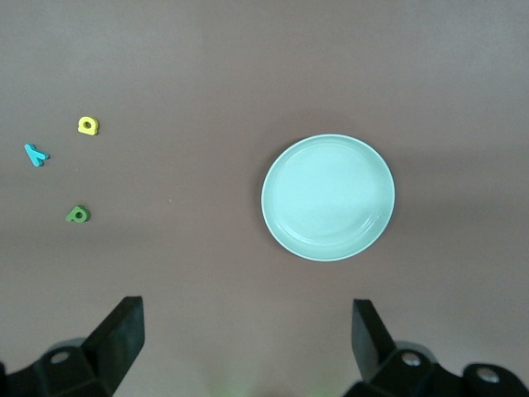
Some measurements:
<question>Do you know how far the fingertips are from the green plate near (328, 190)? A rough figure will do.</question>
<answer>around 39 cm</answer>
